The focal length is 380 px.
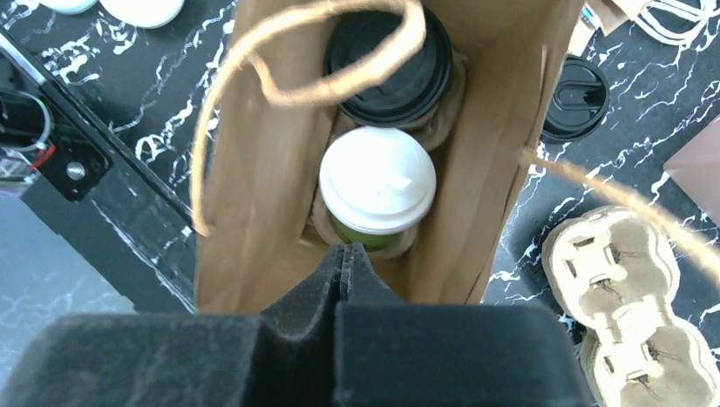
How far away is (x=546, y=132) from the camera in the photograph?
1.272ft

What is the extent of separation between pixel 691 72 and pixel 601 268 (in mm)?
229

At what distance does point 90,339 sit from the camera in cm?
3.2

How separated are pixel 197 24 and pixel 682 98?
533 millimetres

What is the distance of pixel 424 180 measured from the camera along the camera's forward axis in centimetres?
28.6

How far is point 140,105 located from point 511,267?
458 millimetres

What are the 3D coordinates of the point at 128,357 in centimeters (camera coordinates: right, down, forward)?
(-1.9, 1.3, 3.1)

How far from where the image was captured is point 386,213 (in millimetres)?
278

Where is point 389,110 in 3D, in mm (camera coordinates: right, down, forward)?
(21, -68, 275)

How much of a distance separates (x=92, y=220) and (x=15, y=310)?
0.149 metres

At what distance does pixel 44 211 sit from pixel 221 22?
30.8 cm

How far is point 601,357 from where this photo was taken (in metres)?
0.348

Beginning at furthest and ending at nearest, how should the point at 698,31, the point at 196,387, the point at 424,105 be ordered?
the point at 698,31 → the point at 424,105 → the point at 196,387

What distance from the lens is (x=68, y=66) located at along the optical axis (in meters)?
0.439

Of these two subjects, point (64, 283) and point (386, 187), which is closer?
point (386, 187)

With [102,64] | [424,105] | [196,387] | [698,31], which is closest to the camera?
[196,387]

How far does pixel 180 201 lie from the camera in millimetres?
438

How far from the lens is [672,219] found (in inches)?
15.77

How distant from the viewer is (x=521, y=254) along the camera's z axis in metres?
0.413

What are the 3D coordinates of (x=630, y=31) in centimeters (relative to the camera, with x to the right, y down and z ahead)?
(28.7, -18.2, 39.3)

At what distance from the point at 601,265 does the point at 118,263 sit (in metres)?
0.540

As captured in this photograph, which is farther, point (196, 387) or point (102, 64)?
point (102, 64)

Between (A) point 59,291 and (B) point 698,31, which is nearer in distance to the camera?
(B) point 698,31
